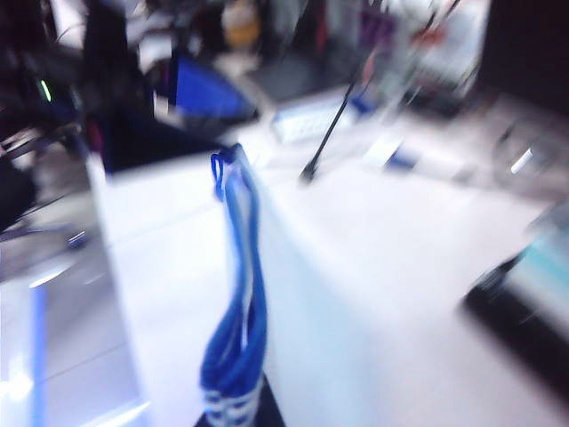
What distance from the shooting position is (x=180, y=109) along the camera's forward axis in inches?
13.55

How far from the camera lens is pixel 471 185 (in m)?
0.58

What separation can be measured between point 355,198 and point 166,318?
30.1 centimetres

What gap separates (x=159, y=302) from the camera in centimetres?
48.2

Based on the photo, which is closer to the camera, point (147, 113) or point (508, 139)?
point (147, 113)

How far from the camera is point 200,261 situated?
1.721 feet

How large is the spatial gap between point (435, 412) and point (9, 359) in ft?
1.46

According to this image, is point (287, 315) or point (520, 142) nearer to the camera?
point (287, 315)

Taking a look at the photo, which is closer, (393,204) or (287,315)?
(287,315)

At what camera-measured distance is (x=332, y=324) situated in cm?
43.1

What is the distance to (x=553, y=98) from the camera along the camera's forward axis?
1.137 ft

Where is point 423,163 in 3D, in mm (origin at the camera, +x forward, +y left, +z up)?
(631, -209, 76)

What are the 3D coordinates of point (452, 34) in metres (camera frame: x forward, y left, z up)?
(0.771, -0.308, 0.338)

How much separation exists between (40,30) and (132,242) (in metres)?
0.34

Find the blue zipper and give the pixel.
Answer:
(238, 294)

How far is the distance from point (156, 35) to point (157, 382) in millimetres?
1139

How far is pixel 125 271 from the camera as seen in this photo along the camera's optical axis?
52.7 centimetres

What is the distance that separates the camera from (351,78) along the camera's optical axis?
2.882 feet
